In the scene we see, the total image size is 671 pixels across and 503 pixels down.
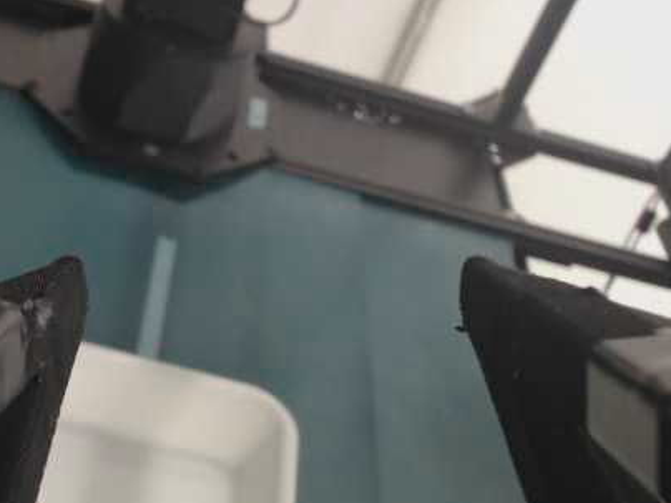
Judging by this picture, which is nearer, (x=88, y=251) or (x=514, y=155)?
(x=88, y=251)

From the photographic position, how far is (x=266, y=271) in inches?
28.33

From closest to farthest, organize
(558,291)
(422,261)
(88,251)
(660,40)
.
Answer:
(558,291) < (88,251) < (422,261) < (660,40)

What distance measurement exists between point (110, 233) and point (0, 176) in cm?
8.2

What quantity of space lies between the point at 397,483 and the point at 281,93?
40.0 centimetres

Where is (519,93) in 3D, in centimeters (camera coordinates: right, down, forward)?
(16.3, -14.0, 94.3)

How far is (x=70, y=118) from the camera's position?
2.412ft

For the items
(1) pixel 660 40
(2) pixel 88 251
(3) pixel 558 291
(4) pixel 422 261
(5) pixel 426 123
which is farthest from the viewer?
(1) pixel 660 40

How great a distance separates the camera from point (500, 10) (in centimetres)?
137.3

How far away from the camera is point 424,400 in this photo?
2.240 feet

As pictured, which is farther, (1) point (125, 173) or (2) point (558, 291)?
(1) point (125, 173)

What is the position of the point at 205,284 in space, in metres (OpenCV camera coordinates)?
(-0.085, 0.022, 0.687)

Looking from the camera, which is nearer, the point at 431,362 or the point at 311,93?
the point at 431,362

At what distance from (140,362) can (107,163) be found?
0.216 metres

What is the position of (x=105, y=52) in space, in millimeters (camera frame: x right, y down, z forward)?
(-162, -140, 735)

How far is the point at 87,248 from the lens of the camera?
2.201 feet

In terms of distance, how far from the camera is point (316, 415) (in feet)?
2.097

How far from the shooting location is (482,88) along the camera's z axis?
1446 millimetres

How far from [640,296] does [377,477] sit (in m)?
0.382

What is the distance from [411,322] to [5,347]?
2.047 ft

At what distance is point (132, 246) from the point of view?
27.10 inches

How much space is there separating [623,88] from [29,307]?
4.394 ft

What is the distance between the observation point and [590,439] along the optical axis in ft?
0.443
